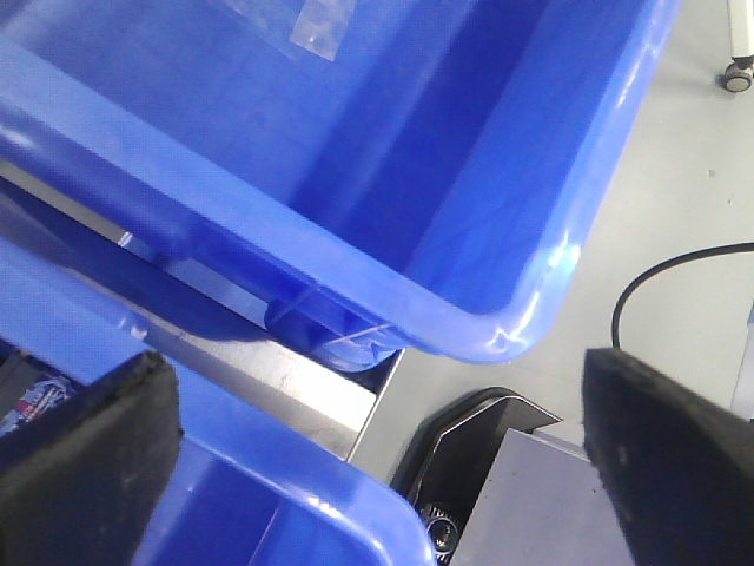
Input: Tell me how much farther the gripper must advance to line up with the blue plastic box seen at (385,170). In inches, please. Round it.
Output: 10 inches ahead.
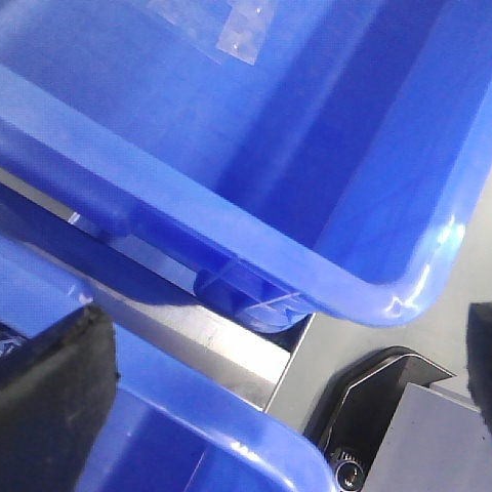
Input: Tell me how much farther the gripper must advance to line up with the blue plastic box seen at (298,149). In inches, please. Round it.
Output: 10 inches ahead.
